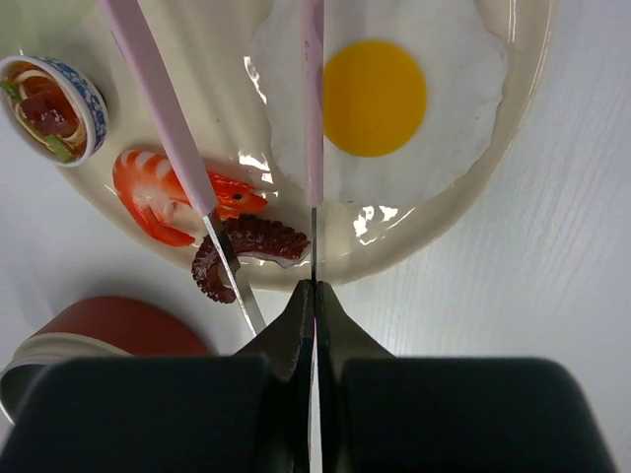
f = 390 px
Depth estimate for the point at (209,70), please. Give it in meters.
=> Roughly 0.148 m from the viewpoint.
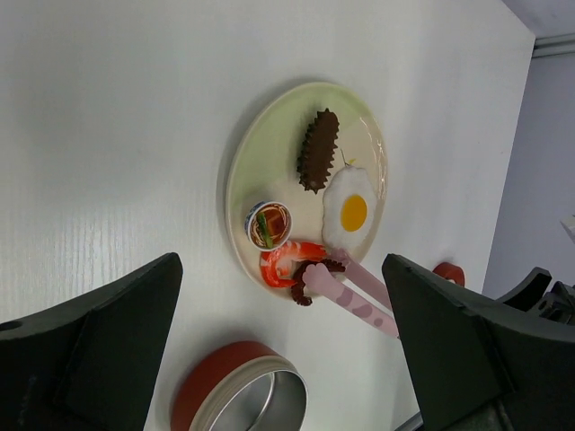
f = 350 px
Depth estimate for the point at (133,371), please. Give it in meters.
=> Roughly 0.104 m from the viewpoint.
